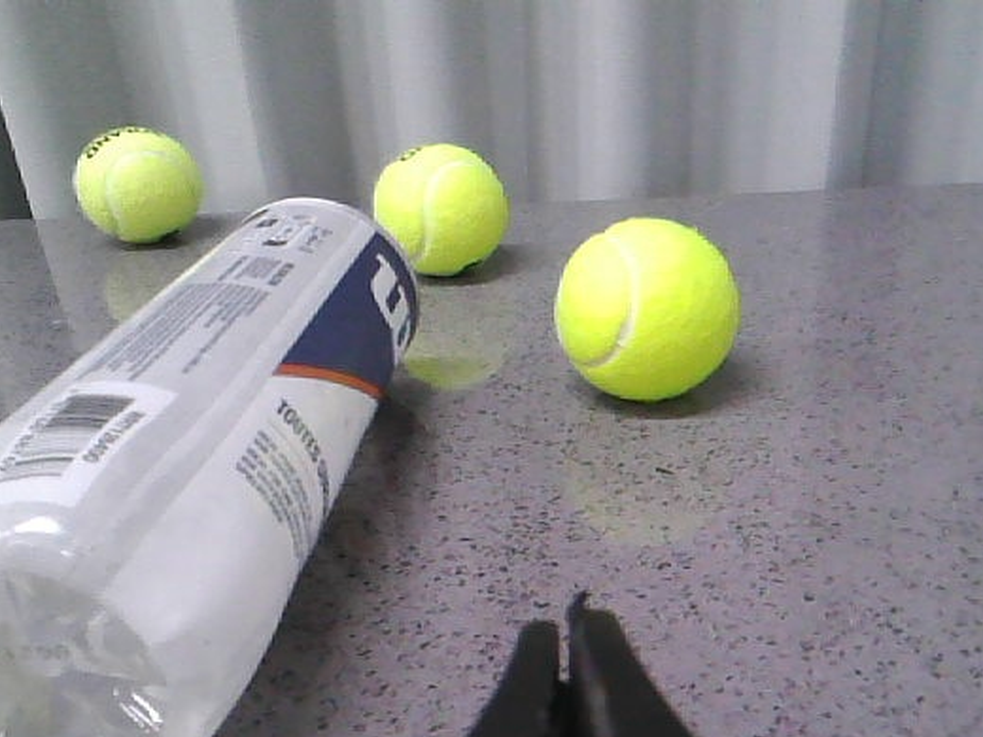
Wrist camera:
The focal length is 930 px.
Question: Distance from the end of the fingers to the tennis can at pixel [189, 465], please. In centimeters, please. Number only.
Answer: 10.9

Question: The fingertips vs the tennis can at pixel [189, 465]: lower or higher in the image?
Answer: lower

